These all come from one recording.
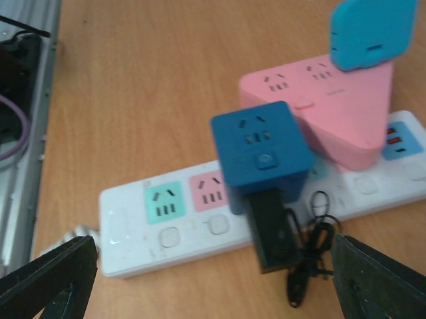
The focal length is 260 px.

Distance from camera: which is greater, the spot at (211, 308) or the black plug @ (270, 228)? The spot at (211, 308)
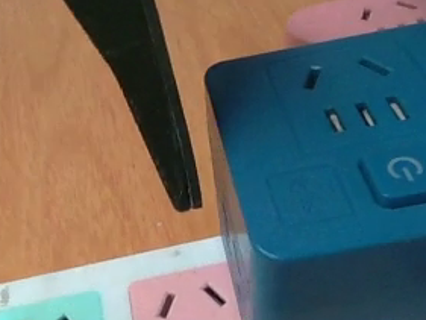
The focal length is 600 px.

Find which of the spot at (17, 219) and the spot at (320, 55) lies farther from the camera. The spot at (17, 219)
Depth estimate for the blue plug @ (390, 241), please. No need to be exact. ~10 cm
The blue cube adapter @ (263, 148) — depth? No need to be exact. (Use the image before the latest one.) ~17 cm
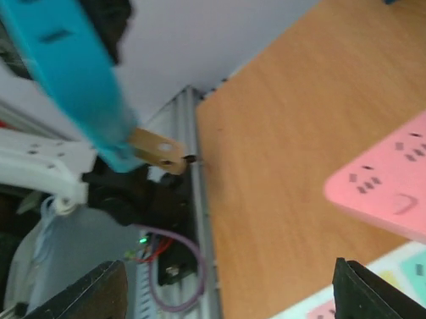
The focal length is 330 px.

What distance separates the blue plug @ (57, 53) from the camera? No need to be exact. ~8 cm
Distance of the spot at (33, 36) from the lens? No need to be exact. ~8 cm
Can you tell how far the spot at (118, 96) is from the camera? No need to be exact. ~8 cm
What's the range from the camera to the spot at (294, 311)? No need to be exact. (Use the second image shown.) ~11 cm
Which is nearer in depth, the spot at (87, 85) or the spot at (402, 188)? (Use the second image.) The spot at (402, 188)
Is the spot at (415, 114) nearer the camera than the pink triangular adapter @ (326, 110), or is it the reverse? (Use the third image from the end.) The pink triangular adapter @ (326, 110)
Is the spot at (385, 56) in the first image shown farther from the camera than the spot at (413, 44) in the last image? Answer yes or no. No
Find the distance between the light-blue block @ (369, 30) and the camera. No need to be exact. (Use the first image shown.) ~21 cm
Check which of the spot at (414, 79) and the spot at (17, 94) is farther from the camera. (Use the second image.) The spot at (17, 94)
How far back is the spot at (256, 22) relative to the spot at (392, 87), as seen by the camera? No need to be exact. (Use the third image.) ~27 cm
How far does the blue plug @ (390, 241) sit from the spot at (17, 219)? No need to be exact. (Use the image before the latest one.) ~17 cm
